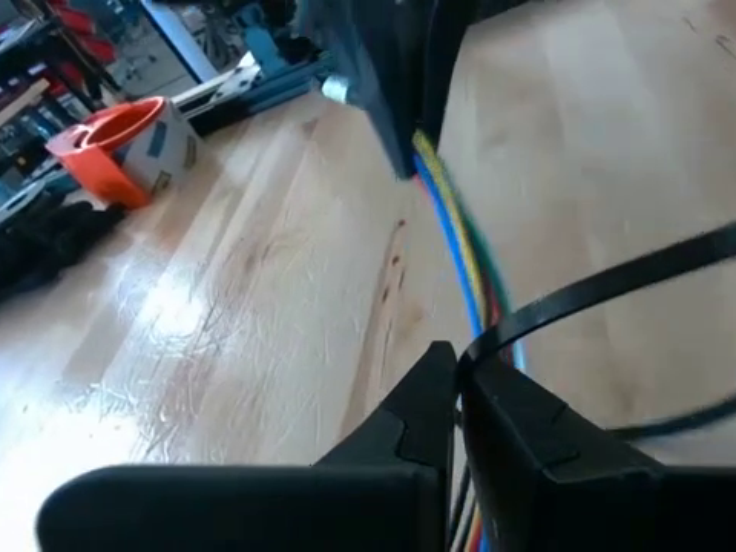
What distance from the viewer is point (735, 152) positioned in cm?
18.8

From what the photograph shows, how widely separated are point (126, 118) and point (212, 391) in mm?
354

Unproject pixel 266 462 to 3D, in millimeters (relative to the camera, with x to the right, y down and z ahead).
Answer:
(-39, 73, 197)

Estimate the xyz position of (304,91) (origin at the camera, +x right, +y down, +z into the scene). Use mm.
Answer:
(-58, -172, 469)

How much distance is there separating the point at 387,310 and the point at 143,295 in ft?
0.643

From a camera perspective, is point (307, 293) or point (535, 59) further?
point (535, 59)

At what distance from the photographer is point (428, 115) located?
19.2cm

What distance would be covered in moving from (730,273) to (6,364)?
1.417ft

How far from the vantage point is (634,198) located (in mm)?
197

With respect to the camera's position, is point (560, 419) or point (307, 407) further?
point (307, 407)

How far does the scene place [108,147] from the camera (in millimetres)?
432

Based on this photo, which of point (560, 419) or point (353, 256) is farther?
point (353, 256)

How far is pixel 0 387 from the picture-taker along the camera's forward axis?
1.134 feet

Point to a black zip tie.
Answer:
(655,269)

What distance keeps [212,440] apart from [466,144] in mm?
203

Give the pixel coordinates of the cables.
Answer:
(454,230)

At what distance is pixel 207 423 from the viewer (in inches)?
8.93

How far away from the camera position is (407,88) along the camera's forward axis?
0.619 ft

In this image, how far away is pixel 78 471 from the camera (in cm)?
24.7
